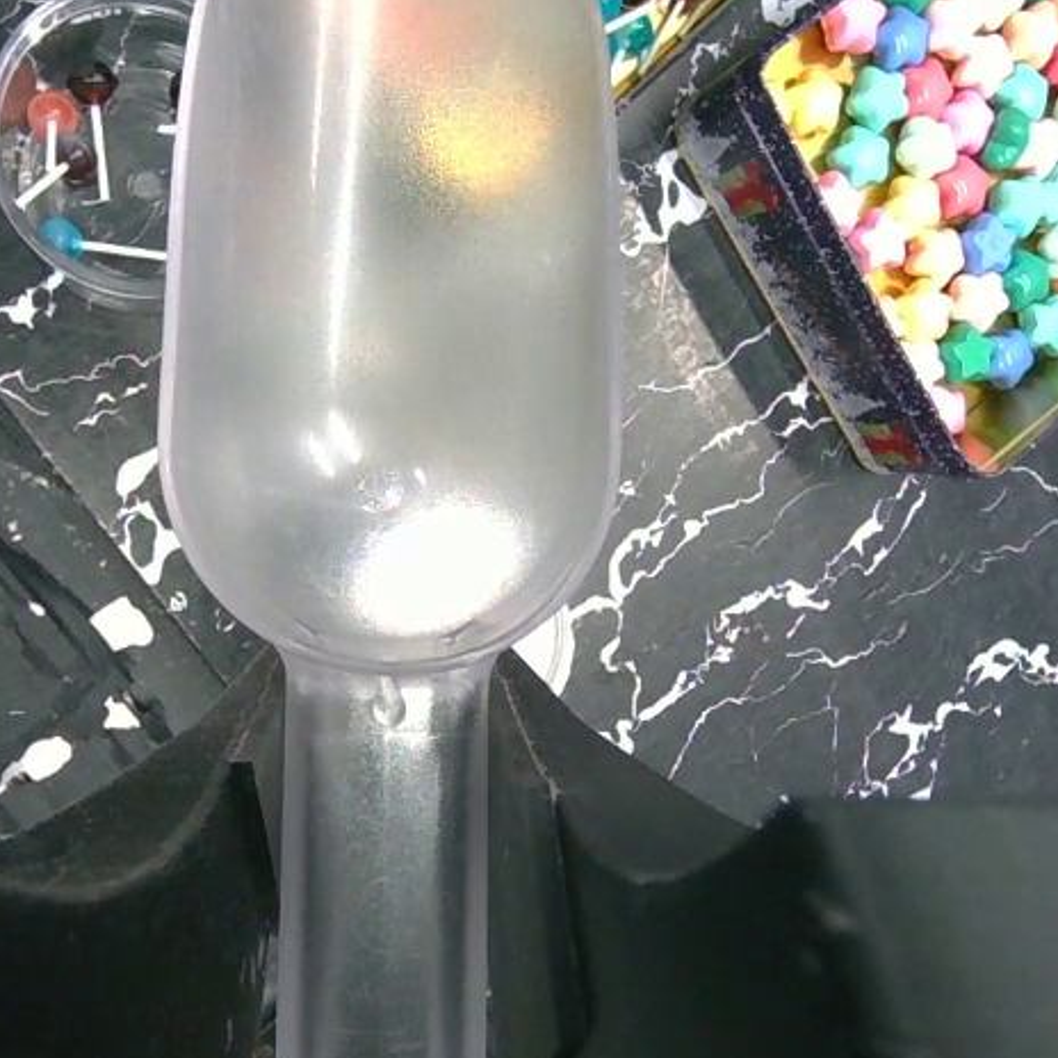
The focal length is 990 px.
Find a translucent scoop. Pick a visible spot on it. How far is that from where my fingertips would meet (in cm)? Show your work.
Where the fingertips would meet: at (390, 664), depth: about 14.9 cm
Translucent scoop: at (391, 247), depth: about 11.7 cm
Forward = object depth - fingertip depth = 11.7 - 14.9 = -3.2 cm
Right of the fingertips: about 0.0 cm
Down from the fingertips: about -5.3 cm
Distance = sqrt(forward^2 + right^2 + down^2) = sqrt((-3.2)^2 + 0.0^2 + (-5.3)^2) = 6.2 cm
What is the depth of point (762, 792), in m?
0.409
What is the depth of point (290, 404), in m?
0.117
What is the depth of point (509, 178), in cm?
12.0
